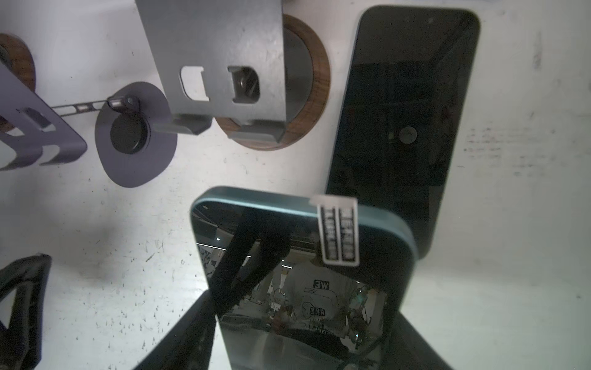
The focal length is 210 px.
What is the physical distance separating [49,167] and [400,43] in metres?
0.323

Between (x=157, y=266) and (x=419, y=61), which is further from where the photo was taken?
(x=157, y=266)

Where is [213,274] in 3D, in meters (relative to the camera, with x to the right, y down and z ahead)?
(-0.030, 0.032, 0.077)

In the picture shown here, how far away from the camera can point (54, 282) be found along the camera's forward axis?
0.199 metres

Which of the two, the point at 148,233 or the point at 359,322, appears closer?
the point at 359,322

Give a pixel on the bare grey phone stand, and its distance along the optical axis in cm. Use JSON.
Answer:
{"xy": [218, 63], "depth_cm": 9.6}

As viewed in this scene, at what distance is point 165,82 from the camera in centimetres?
10.8

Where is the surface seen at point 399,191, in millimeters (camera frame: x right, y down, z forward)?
(67, 5, 132)

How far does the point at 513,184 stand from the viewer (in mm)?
127

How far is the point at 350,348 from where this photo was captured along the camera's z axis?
0.075 meters

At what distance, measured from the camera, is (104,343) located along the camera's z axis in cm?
18.7

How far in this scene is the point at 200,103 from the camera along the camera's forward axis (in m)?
0.109

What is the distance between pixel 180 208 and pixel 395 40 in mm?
195

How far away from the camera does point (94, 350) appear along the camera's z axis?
0.620ft

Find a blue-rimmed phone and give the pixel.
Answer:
(287, 230)

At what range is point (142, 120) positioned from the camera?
0.587ft

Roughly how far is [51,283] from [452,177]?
0.355m

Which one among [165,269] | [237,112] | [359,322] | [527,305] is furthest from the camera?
[165,269]

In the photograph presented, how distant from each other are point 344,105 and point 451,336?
15.6cm
